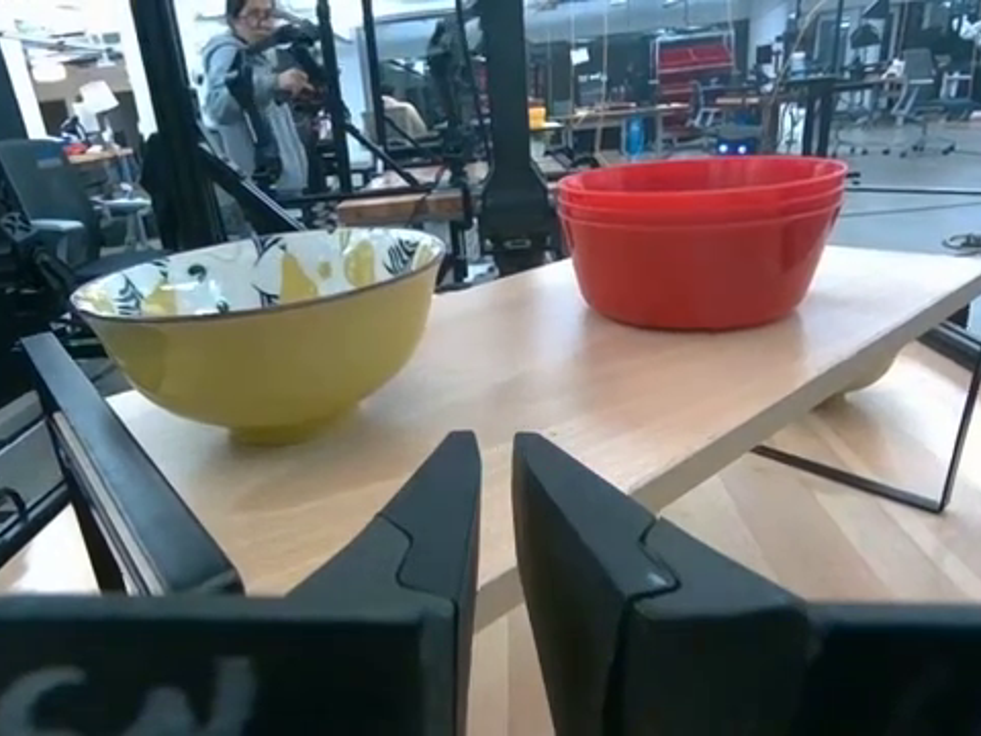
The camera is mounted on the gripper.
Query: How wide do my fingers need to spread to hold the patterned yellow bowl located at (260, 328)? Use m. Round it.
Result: 0.09 m.
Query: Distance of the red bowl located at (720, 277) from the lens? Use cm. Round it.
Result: 26 cm.
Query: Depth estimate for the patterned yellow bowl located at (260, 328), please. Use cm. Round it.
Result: 17 cm.
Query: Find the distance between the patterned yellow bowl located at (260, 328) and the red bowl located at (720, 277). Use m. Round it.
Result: 0.18 m.
